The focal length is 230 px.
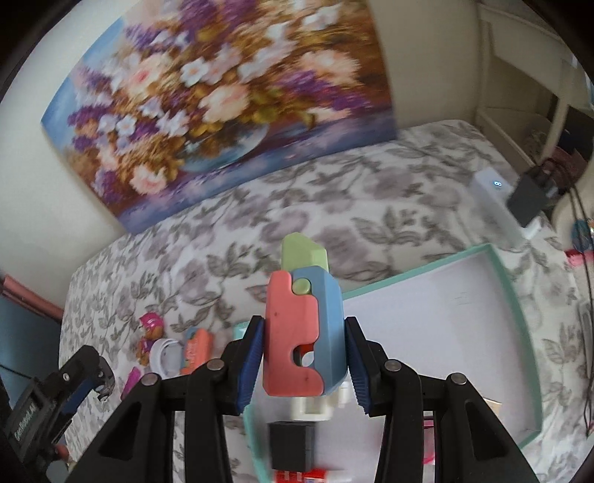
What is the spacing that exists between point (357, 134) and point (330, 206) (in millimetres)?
141

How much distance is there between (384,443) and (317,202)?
0.961 ft

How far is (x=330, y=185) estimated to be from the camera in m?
0.316

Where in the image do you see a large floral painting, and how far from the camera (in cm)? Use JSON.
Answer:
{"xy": [223, 104], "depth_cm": 26.1}

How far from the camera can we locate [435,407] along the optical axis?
63 mm

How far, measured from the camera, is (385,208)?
27.4 cm

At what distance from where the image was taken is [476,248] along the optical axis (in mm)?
186

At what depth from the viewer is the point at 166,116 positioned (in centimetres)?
25.4

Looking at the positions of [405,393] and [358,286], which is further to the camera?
[358,286]

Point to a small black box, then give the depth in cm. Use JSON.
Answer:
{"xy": [291, 446], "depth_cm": 15.9}

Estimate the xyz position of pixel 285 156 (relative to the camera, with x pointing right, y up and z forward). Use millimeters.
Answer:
(-25, 172, 345)

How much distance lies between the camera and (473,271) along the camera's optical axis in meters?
0.203

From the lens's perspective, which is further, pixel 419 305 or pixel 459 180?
pixel 459 180

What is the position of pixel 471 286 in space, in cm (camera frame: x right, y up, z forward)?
(18.6, -2.7, 19.8)

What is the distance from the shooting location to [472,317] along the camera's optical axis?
0.606ft

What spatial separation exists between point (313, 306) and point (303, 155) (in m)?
0.301

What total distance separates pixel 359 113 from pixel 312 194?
5.98 inches

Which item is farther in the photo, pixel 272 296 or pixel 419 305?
pixel 419 305

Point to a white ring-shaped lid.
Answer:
[163, 353]

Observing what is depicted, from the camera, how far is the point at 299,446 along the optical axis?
157mm

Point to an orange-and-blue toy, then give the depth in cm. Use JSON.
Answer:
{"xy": [197, 347], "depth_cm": 24.2}
